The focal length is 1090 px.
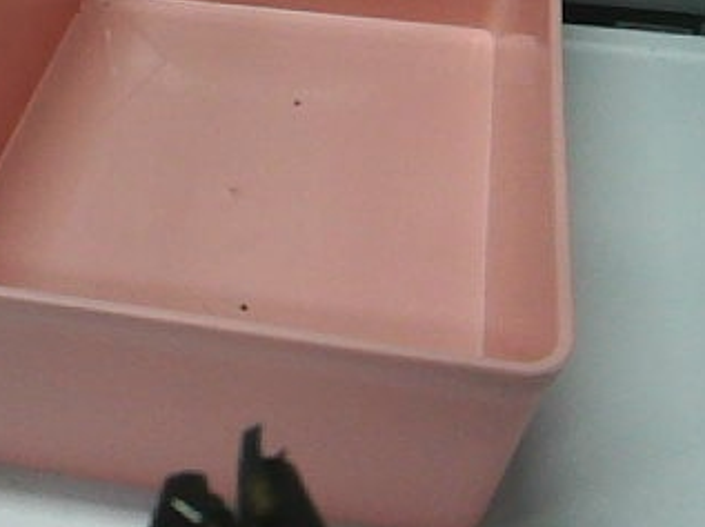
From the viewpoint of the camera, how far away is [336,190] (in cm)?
48.5

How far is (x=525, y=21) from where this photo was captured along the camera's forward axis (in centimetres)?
47.3

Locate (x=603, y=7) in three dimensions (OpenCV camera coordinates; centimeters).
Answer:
(13.0, -13.4, 59.8)

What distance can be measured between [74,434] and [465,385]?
0.131 m

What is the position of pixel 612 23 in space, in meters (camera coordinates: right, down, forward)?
(0.136, -0.127, 0.603)

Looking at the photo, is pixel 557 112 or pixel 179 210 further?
pixel 179 210

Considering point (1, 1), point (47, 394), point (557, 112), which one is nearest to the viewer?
point (47, 394)

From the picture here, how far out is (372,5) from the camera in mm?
573

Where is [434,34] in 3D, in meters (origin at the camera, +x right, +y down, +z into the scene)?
(0.042, -0.118, 0.573)

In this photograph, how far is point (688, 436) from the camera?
41.1 centimetres

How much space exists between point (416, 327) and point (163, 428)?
129 mm

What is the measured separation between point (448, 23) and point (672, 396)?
24.1 cm

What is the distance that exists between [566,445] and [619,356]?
0.050 m

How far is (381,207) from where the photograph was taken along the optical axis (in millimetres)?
480

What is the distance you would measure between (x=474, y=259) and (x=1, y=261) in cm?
19.6

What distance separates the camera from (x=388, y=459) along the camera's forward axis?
335 millimetres

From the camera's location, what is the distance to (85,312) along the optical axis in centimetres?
29.7

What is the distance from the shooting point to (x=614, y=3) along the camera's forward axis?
59.5 centimetres

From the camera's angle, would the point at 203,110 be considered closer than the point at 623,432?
No

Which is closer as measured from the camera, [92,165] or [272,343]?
[272,343]

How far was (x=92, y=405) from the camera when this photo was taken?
0.334 meters

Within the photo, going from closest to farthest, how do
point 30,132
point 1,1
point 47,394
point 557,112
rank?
point 47,394, point 557,112, point 1,1, point 30,132

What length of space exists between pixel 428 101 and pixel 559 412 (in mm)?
183
